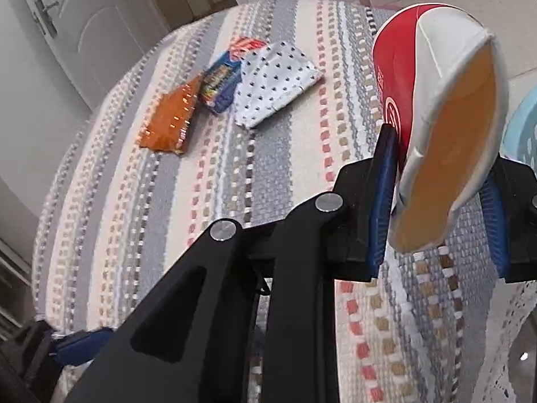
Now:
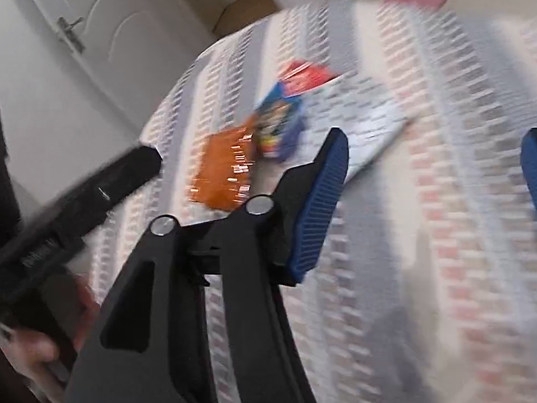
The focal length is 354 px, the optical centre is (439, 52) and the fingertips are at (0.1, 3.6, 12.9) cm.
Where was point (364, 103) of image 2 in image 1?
[289, 66]
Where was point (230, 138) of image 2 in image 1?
[179, 95]
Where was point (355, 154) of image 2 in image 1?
[274, 103]
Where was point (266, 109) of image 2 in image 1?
[212, 71]
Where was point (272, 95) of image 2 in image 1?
[219, 61]
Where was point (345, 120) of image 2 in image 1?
[272, 77]
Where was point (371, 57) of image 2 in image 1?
[304, 34]
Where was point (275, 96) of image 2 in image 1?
[221, 62]
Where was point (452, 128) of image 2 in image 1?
[356, 87]
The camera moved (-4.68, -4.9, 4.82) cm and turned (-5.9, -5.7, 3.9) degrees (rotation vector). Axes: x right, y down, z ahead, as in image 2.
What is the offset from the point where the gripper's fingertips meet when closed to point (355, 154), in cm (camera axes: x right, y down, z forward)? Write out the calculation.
Match in image 1: (274, 103)
Lens distortion: large, but it mostly cancels out here
Without the rotation = (274, 103) rotated by (5.9, 5.7, -3.9) degrees = (319, 74)
Parallax in y = 74 − 154 = -80 px
Pixels from centre = 74 − 52 = 22 px
Depth = (focal length × move down − pixels from centre × move ahead) / parallax = (354 × (-4.9) − 22 × 4.82) / (-80) = (-1734.6 − 106.04) / (-80) = -1840.64 / (-80) = 23.0 cm
Right of the camera ≈ -5.7 cm
Down from the camera ≈ 7.0 cm
Offset = (right, down, depth) − fingertips = (-5.7, 7.0, 23.0) − (0.1, 3.6, 12.9) = (-5.8, 3.4, 10.1) cm
Between the fingers? no
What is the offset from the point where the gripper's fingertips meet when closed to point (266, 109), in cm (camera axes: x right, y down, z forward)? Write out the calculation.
Match in image 1: (212, 71)
Lens distortion: large, but it mostly cancels out here
Without the rotation = (212, 71) rotated by (5.9, 5.7, -3.9) degrees = (260, 48)
Parallax in y = 48 − 109 = -61 px
Pixels from centre = 48 − 52 = -4 px
Depth = (focal length × move down − pixels from centre × move ahead) / parallax = (354 × (-4.9) − (-4) × 4.82) / (-61) = (-1734.6 − (-19.28)) / (-61) = -1715.32 / (-61) = 28.1 cm
Right of the camera ≈ -15.2 cm
Down from the camera ≈ 5.0 cm
Offset = (right, down, depth) − fingertips = (-15.2, 5.0, 28.1) − (0.1, 3.6, 12.9) = (-15.3, 1.4, 15.2) cm
Between the fingers? no
